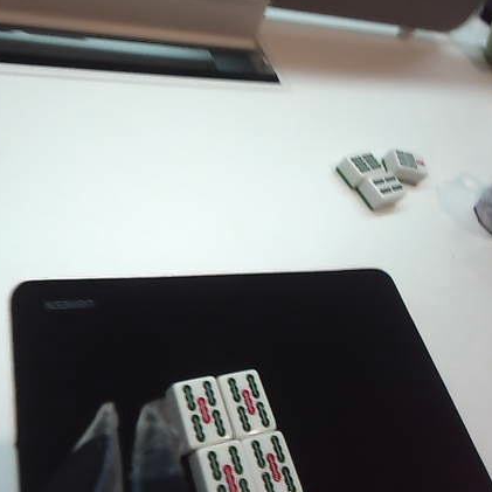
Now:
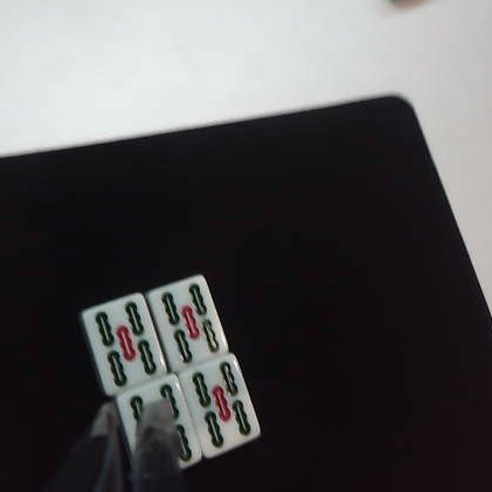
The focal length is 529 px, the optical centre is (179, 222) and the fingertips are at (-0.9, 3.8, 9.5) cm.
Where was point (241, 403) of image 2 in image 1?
[287, 469]
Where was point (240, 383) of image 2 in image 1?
[286, 454]
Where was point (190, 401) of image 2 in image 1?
[250, 461]
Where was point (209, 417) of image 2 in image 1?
[265, 476]
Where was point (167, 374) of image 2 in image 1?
[233, 438]
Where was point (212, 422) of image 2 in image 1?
[267, 480]
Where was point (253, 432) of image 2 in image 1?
out of view
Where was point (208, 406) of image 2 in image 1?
[264, 467]
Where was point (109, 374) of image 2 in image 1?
[192, 431]
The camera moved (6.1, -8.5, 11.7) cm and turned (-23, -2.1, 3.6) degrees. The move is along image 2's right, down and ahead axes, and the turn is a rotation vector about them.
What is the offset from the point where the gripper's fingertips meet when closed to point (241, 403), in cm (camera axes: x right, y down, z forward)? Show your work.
In image 1: (287, 469)
Lens distortion: small
With the camera's turn undone = (287, 469) rotated by (23, 2.1, -3.6) degrees = (304, 235)
Disparity in y = 235 - 403 = -168 px
Pixels from centre = 235 - 222 = 13 px
Depth = (focal length · move down - pixels from centre · move ahead) / disparity = (529 · (-8.5) - 13 · 11.7) / (-168) = (-4496.5 - 152.1) / (-168) = -4648.6 / (-168) = 27.7 cm
Right of the camera = (x - centre x) · depth / focal length = (241 - 179) · 27.7 / 529 = 3.2 cm
Down from the camera = (y - centre y) · depth / focal length = (403 - 222) · 27.7 / 529 = 9.5 cm
Offset = (right, down, depth) - fingertips = (3.2, 9.5, 27.7) - (-0.9, 3.8, 9.5) = (4.1, 5.7, 18.2) cm
Would the fingertips close on that exact spot? no
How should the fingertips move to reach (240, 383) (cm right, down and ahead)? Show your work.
In image 1: (286, 454)
Lens distortion: small
With the camera's turn undone = (286, 454) rotated by (23, 2.1, -3.6) degrees = (304, 222)
Disparity in y = 222 - 383 = -161 px
Pixels from centre = 222 - 222 = 0 px
Depth = (focal length · move down - pixels from centre · move ahead) / disparity = (529 · (-8.5) - 0 · 11.7) / (-161) = (-4496.5 - 0) / (-161) = -4496.5 / (-161) = 27.9 cm
Right of the camera = (x - centre x) · depth / focal length = (240 - 179) · 27.9 / 529 = 3.2 cm
Down from the camera = (y - centre y) · depth / focal length = (383 - 222) · 27.9 / 529 = 8.5 cm
Offset = (right, down, depth) - fingertips = (3.2, 8.5, 27.9) - (-0.9, 3.8, 9.5) = (4.1, 4.7, 18.4) cm
Would the fingertips close on that exact spot? no
